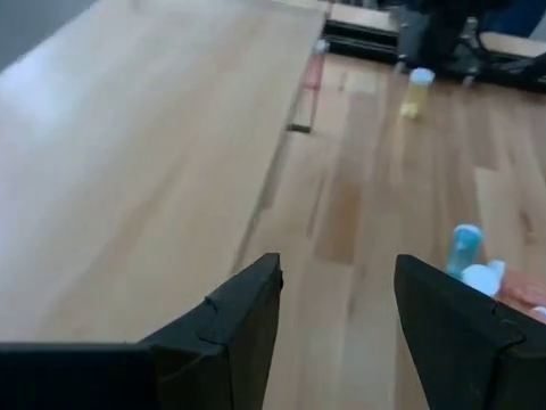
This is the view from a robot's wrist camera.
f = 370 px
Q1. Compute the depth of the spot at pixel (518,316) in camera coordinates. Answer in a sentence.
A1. That's 6.5 cm.

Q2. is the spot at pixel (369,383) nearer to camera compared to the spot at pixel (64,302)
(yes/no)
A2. No.

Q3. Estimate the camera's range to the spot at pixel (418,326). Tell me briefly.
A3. Looks like 8.6 cm.

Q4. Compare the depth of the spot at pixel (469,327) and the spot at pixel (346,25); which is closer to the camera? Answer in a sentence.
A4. That would be the spot at pixel (469,327).

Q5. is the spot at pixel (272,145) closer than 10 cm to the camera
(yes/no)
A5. No.

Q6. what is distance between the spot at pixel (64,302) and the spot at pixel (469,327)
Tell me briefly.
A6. Looks like 16.0 cm.

